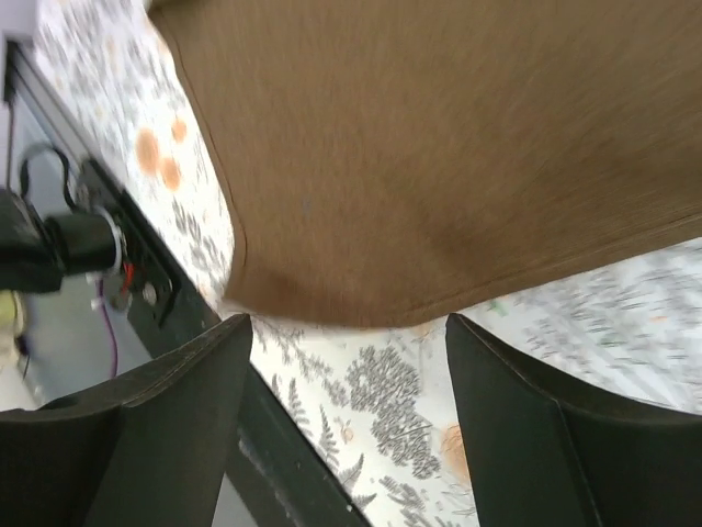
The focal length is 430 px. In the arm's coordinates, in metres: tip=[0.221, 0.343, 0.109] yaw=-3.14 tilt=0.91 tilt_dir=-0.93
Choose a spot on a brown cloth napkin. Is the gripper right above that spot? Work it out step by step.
Brown cloth napkin: pixel (425, 159)
Spot straight below the gripper: (460, 279)
Offset right in the image: about -0.022 m
Offset up in the image: about 0.061 m
Image right, in the arm's axes = (cos(yaw), sin(yaw)) = (cos(-3.14), sin(-3.14)) = (-1.000, -0.002)
Image up, in the arm's axes = (-sin(yaw), cos(yaw)) = (0.002, -1.000)
Move = offset right * image right + offset up * image up = -0.022 * (-1.000, -0.002) + 0.061 * (0.002, -1.000) = (0.022, -0.061) m
Goal = tip + move = (0.221, 0.343) + (0.022, -0.061) = (0.243, 0.282) m
Distance to move = sqrt(0.022^2 + (-0.061)^2) = 0.065 m
Lined up (within 0.02 m)? 0.065 >= 0.02, so no
